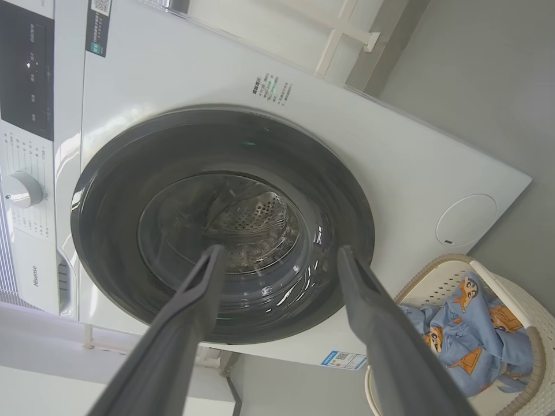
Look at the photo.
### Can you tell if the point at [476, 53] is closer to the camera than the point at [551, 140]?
No

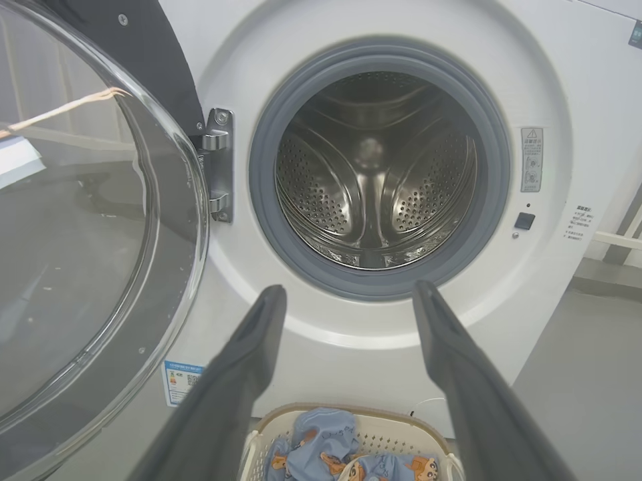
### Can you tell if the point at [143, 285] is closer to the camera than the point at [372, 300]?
Yes

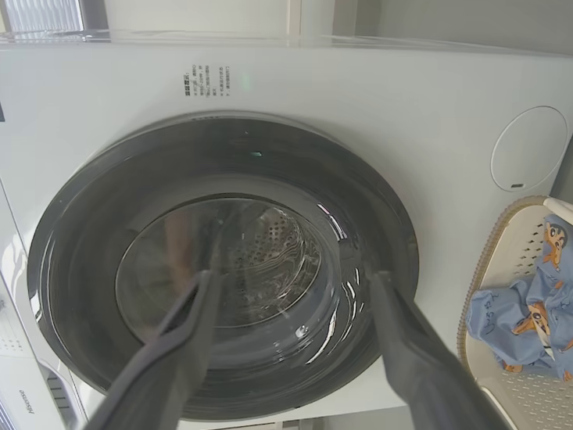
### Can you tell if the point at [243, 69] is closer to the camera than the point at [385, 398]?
Yes

